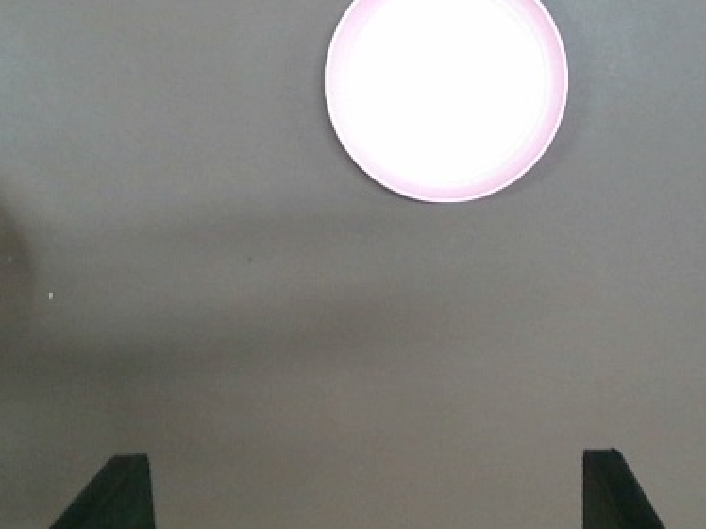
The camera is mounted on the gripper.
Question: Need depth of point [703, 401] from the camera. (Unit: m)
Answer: Approximately 0.63 meters.

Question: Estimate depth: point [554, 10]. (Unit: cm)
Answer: 57 centimeters or so.

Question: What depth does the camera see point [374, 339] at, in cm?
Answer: Estimated at 65 centimeters.

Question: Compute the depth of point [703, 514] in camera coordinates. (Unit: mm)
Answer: The depth is 647 millimeters.

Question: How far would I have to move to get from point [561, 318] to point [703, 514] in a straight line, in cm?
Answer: Close to 22 centimeters.

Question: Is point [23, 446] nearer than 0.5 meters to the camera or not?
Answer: no

